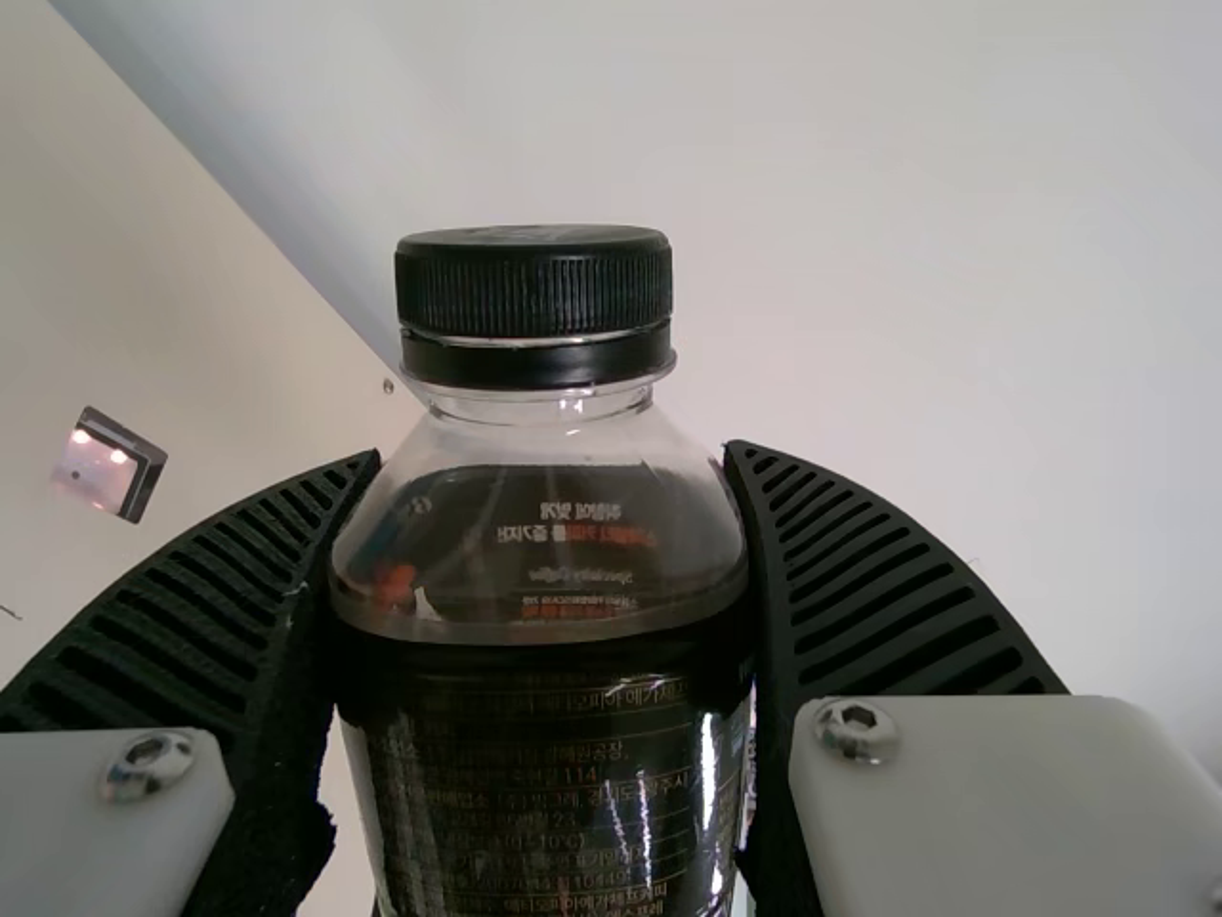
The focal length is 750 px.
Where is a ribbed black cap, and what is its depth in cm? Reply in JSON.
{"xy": [510, 285], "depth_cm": 9.0}
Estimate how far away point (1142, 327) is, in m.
0.628
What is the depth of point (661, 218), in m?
0.601
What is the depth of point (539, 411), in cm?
9.7
